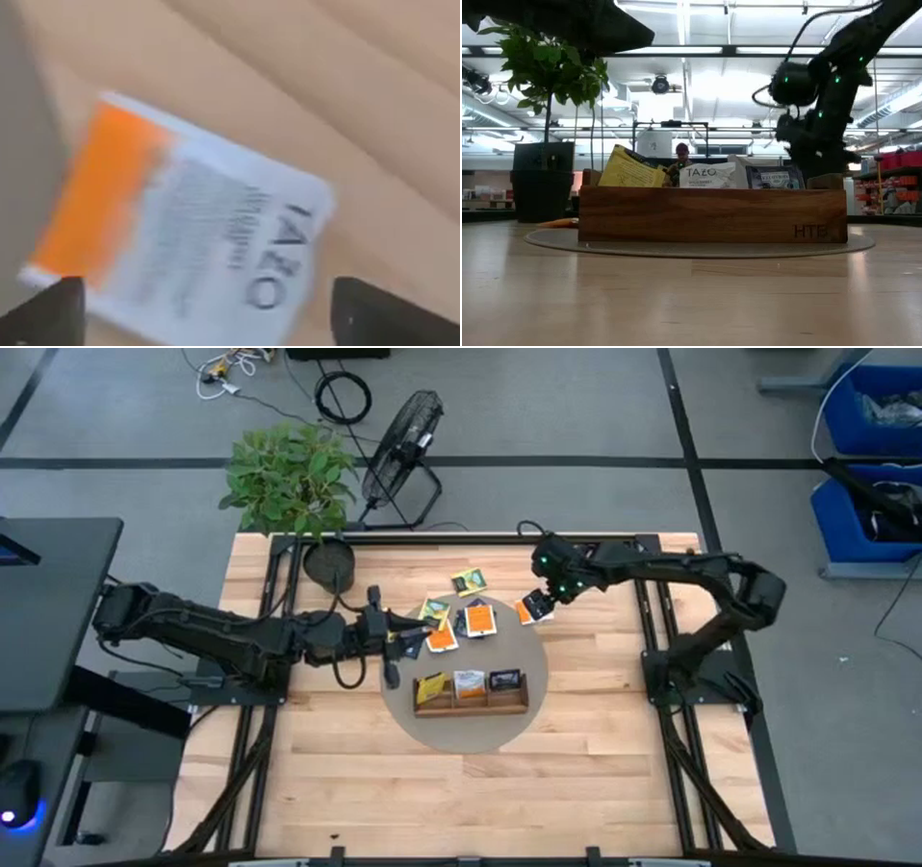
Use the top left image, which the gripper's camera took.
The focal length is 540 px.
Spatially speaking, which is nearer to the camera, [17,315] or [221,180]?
[17,315]

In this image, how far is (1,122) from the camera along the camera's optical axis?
6.50 inches

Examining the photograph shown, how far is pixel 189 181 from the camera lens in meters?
0.166

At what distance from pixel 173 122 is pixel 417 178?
2.95 inches

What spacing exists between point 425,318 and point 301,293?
80mm

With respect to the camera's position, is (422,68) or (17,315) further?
(422,68)

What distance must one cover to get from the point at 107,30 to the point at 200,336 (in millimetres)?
100

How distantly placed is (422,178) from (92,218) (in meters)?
0.100

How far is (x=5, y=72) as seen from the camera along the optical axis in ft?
0.545

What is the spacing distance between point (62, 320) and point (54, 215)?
87 millimetres

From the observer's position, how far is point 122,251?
16.5 cm

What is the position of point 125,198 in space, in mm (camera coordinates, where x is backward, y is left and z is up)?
(-165, 33, -8)

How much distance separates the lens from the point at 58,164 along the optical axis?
0.165 m

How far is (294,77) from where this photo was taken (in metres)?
0.168

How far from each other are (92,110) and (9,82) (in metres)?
0.029

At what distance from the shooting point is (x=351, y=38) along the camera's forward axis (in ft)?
0.553

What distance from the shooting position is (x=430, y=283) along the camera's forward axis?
16.6 centimetres

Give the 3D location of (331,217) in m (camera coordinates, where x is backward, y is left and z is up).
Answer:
(-0.167, -0.030, -0.014)

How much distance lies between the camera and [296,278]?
0.166m

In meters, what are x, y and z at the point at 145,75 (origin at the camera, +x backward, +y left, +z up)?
(-0.168, 0.027, 0.030)
